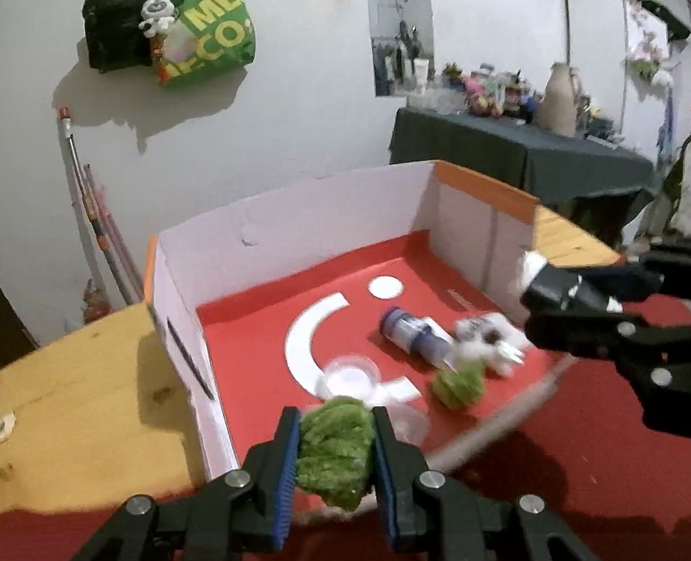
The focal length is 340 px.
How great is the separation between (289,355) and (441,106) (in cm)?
118.3

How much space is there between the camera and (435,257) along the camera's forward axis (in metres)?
0.35

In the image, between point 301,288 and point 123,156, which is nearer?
point 301,288

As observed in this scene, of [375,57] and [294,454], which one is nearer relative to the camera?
[294,454]

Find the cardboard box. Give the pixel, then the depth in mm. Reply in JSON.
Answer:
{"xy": [290, 226], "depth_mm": 282}

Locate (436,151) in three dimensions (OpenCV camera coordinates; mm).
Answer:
(311, -452, 1059)

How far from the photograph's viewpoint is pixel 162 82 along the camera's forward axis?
730mm

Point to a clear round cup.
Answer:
(349,379)

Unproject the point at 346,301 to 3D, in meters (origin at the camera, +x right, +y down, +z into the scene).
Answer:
(0.001, 0.019, 0.300)

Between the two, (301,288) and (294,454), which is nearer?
(294,454)

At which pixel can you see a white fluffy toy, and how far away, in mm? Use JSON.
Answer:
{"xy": [487, 335], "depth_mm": 232}

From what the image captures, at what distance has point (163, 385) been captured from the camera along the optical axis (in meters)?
0.24

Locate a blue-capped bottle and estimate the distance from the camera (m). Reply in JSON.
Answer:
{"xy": [412, 335], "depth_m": 0.231}

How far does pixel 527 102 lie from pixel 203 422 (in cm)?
150.0

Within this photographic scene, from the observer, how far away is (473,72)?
1.12m

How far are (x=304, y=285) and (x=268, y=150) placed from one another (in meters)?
0.95

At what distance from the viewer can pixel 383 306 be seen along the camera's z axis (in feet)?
0.96

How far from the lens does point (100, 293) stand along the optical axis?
1.05m

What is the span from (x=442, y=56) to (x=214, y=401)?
1.45 m

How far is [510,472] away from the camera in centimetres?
16.1

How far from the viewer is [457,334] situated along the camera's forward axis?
0.24 m
